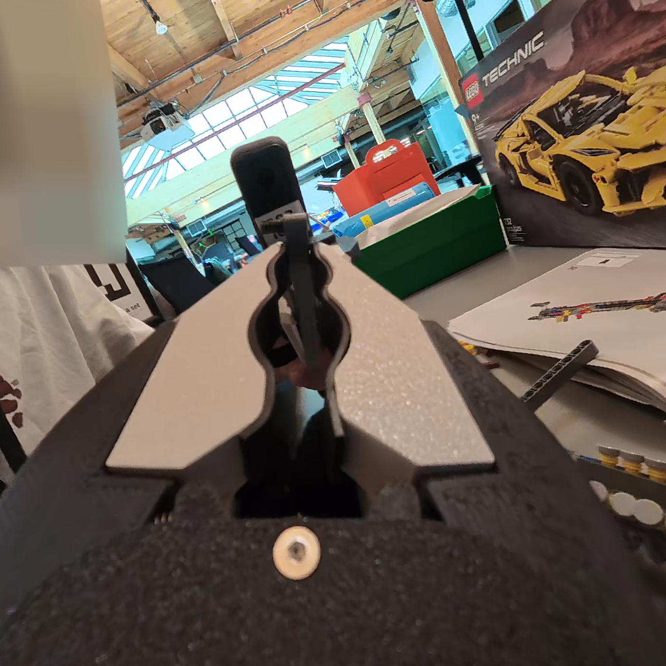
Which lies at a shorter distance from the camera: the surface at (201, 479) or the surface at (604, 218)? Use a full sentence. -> In this photo, of the surface at (201, 479) and the surface at (604, 218), the one closer to the camera is the surface at (201, 479).
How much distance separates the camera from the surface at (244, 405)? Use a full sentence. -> From the lens, the surface at (244, 405) is about 7.5 cm away.
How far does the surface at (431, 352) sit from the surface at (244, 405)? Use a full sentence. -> The vector from the surface at (244, 405) to the surface at (431, 352) has a length of 4.2 cm.
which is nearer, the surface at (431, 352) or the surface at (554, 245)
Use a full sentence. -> For the surface at (431, 352) versus the surface at (554, 245), closer to the camera is the surface at (431, 352).
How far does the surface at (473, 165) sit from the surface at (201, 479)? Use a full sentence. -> The real-world distance between the surface at (201, 479) and the surface at (473, 165) is approximately 184.1 cm.
